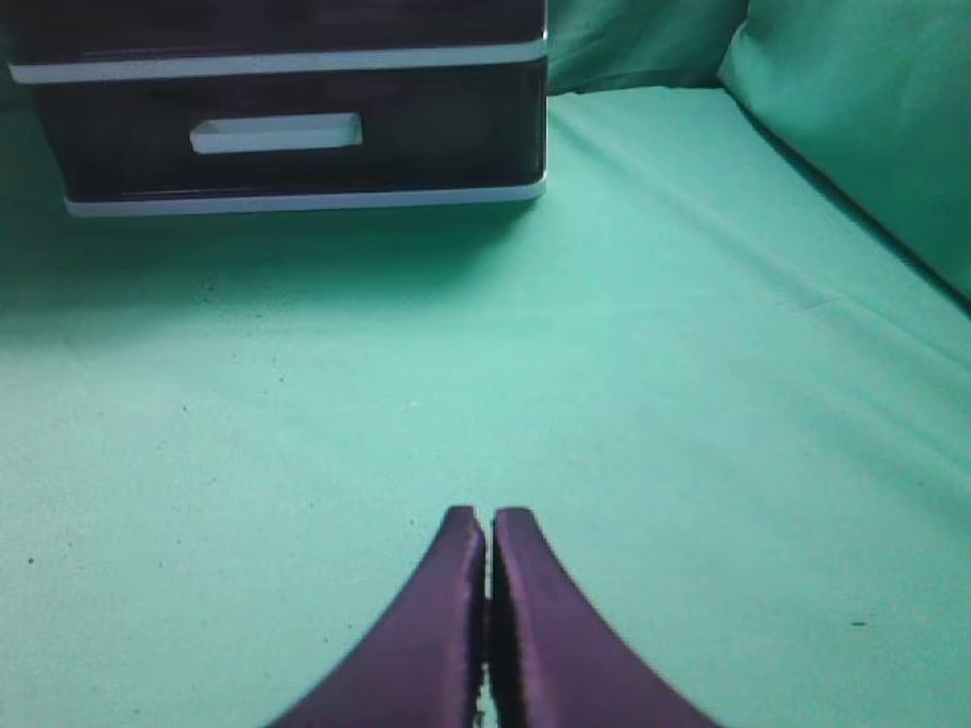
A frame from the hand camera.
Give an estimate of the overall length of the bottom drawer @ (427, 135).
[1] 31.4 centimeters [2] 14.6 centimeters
[1]
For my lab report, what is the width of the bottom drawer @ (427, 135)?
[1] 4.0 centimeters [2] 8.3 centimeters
[2]
